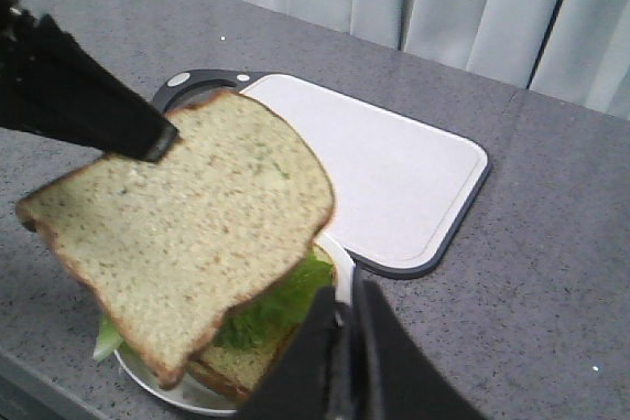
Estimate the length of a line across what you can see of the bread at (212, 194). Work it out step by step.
True size ≈ 13.5 cm
Endpoints: (95, 294), (290, 128)
Apparent size = √((290 − 95)² + (294 − 128)²) = 256 px
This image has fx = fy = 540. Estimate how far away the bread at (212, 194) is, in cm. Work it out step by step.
Distance = focal length × true size / apparent size = 540 × 13.5 / 256 = 28.5 cm
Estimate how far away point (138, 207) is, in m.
0.272
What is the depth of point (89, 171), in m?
0.281
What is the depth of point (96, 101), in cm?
27.5
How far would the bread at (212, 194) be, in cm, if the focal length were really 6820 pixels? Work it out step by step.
Distance = focal length × true size / apparent size = 6820 × 13.5 / 256 = 359.6 cm
